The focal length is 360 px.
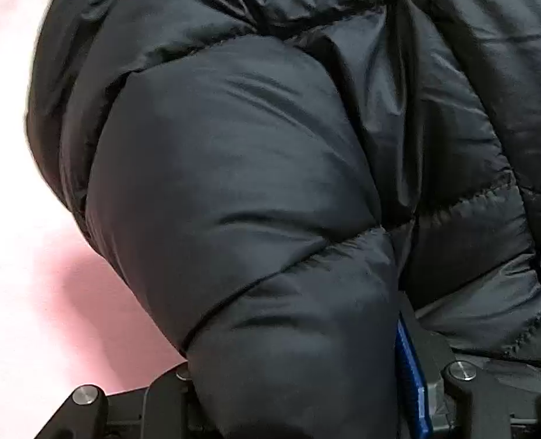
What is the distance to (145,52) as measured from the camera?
0.247 feet

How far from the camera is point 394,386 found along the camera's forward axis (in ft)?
0.234

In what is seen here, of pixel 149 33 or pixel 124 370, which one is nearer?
pixel 149 33

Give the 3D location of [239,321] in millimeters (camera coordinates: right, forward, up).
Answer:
(-6, 63, -18)

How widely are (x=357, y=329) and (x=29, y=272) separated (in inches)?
13.47

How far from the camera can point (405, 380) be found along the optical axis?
0.234 ft

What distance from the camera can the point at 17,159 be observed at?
369mm

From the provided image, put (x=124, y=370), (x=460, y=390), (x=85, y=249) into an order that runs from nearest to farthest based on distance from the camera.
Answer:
(x=460, y=390)
(x=124, y=370)
(x=85, y=249)

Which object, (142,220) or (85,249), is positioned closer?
(142,220)

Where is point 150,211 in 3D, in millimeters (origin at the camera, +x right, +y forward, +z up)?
(-25, 71, 2)

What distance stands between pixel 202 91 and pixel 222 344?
5.1 centimetres

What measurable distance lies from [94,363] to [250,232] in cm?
27.0

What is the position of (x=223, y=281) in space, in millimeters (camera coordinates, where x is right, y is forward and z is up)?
(-9, 65, -11)

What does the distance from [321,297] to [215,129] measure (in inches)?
1.54

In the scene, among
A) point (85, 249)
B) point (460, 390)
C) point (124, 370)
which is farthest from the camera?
point (85, 249)

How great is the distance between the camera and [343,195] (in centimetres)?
7.9

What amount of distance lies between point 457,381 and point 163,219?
69 millimetres

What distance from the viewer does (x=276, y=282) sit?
0.213ft

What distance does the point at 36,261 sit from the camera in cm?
30.2

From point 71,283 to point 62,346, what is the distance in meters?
0.060

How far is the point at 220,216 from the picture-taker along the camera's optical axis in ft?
0.220

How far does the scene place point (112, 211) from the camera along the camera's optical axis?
0.078 m

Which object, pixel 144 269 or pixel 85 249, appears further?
pixel 85 249
